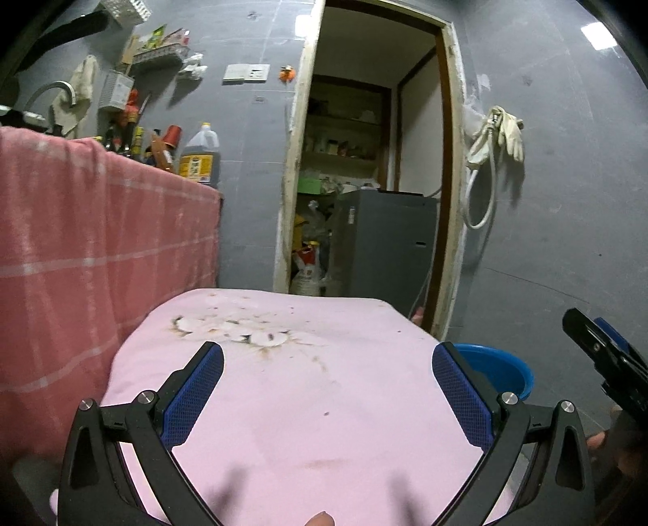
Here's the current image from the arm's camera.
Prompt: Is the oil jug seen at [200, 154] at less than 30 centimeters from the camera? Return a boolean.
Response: false

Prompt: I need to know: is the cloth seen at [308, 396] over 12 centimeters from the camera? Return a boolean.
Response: true

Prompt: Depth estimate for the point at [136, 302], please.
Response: about 31.6 centimeters

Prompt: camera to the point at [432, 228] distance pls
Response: about 135.0 centimeters

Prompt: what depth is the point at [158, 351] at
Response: about 23.5 centimeters

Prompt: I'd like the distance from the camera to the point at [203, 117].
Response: about 71.1 centimeters

